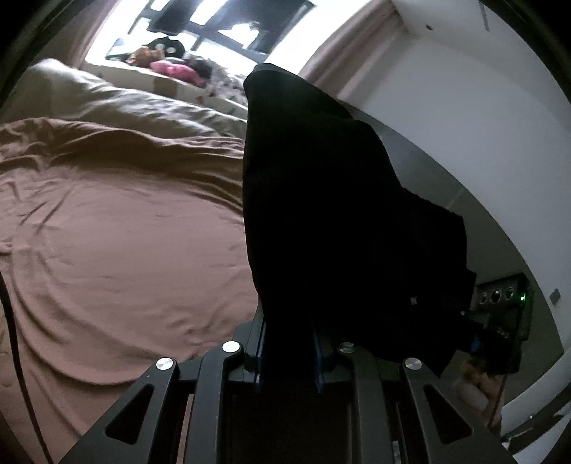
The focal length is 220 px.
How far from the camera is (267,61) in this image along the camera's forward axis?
1.611 m

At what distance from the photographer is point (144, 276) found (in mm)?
334

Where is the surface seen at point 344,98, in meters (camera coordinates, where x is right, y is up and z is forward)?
(0.483, 1.256, 1.509)

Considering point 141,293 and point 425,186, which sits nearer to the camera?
point 141,293

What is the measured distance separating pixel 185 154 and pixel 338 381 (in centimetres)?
73.0

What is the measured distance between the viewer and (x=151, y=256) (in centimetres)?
37.2

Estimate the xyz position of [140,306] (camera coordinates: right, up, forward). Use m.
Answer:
(-0.244, -0.100, 0.290)

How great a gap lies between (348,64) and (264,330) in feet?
6.285

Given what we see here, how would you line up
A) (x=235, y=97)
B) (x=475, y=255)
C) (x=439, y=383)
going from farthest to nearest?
1. (x=235, y=97)
2. (x=475, y=255)
3. (x=439, y=383)

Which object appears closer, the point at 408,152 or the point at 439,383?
the point at 439,383

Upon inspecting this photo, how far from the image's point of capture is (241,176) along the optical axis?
2.389 ft

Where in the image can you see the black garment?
[321,213]

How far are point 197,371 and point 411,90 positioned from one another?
1.887 metres

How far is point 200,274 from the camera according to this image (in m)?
0.422

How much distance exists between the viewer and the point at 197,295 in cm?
38.1

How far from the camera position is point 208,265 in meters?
0.452

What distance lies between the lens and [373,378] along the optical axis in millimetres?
60

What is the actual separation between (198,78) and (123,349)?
1.593m
